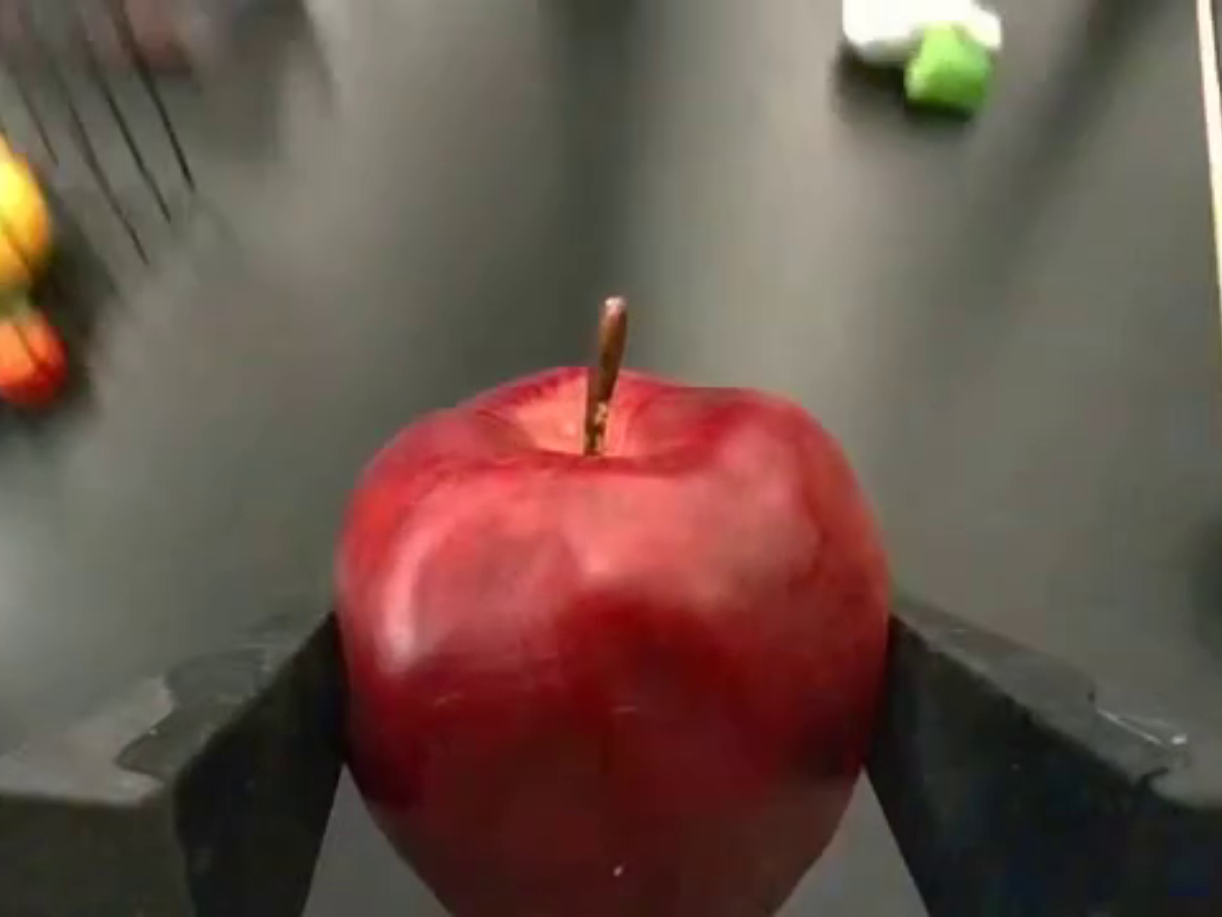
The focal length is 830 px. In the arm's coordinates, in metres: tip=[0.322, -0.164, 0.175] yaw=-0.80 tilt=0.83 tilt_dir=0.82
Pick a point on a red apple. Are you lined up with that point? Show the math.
Red apple: at (612, 635)
Where the gripper would land if it went straight down: (600, 609)
Gap right in the image ≈ -0.001 m
Gap up in the image ≈ -0.012 m
Image right, in the arm's axes = (cos(yaw), sin(yaw)) = (cos(-0.80), sin(-0.80)) = (0.697, -0.717)
Image up, in the arm's axes = (-sin(yaw), cos(yaw)) = (0.717, 0.697)
Move = gap right × image right + gap up × image up = -0.001 × (0.697, -0.717) + (-0.012) × (0.717, 0.697) = (-0.009, -0.008) m
Goal = tip + move = (0.322, -0.164) + (-0.009, -0.008) = (0.313, -0.172) m
Length of the move = √((-0.009)² + (-0.008)²) = 0.012 m
Lined up (within 0.02 m)? 0.012 < 0.02, so yes
